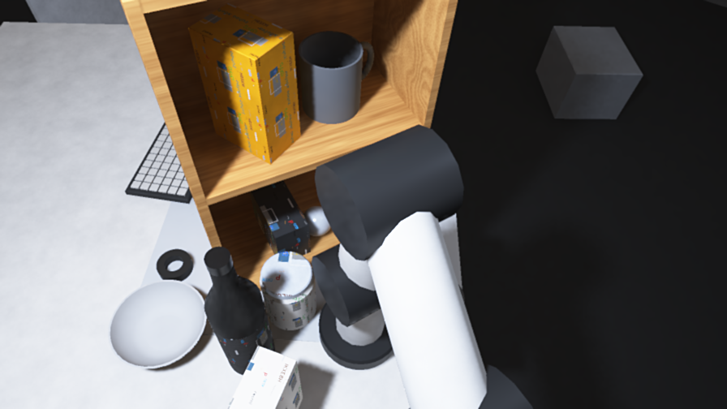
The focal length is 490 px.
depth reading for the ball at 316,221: 0.889 meters
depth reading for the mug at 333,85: 0.668 meters
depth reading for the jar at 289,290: 0.734 meters
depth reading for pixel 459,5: 2.666 meters
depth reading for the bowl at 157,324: 0.819 meters
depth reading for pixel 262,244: 0.913 meters
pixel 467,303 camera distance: 1.588 meters
